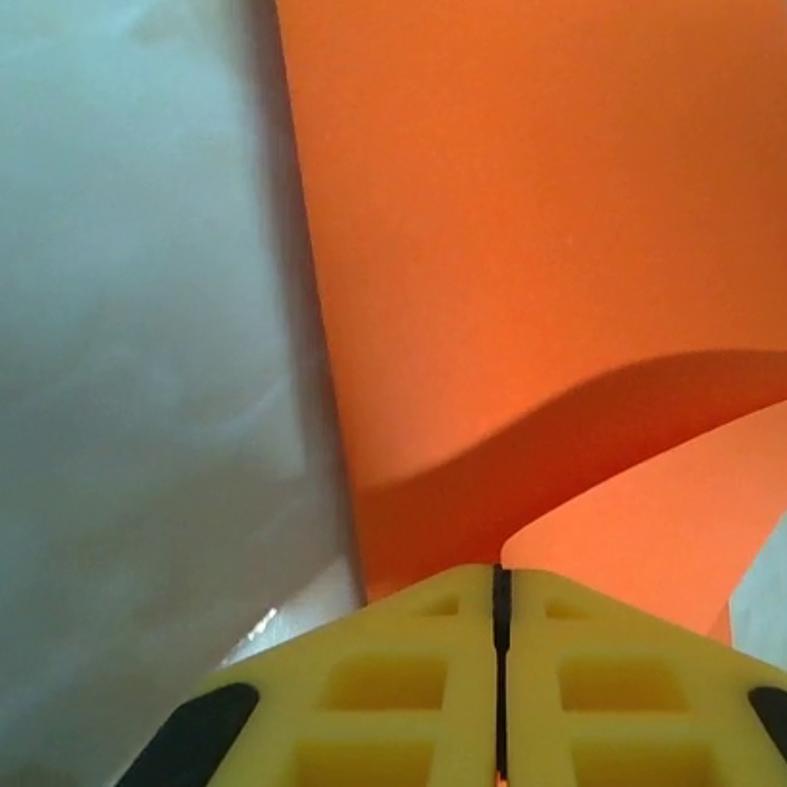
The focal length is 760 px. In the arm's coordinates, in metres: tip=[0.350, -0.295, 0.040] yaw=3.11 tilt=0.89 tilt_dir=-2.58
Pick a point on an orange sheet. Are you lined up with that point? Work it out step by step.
Orange sheet: pixel (576, 258)
Going straight down, the gripper lands at: (404, 571)
Error right in the picture ≈ 0.031 m
Error up in the picture ≈ 0.046 m
Picture right, in the arm's axes = (cos(yaw), sin(yaw)) = (cos(3.11), sin(3.11)) = (-1.000, 0.032)
Picture up, in the arm's axes = (-sin(yaw), cos(yaw)) = (-0.032, -1.000)
Move = error right * picture right + error up * picture up = 0.031 * (-1.000, 0.032) + 0.046 * (-0.032, -1.000) = (-0.032, -0.045) m
New position = tip + move = (0.350, -0.295) + (-0.032, -0.045) = (0.318, -0.340) m
Distance to move = sqrt((-0.032)^2 + (-0.045)^2) = 0.055 m
Lined up (within 0.02 m)? 0.055 >= 0.02, so no
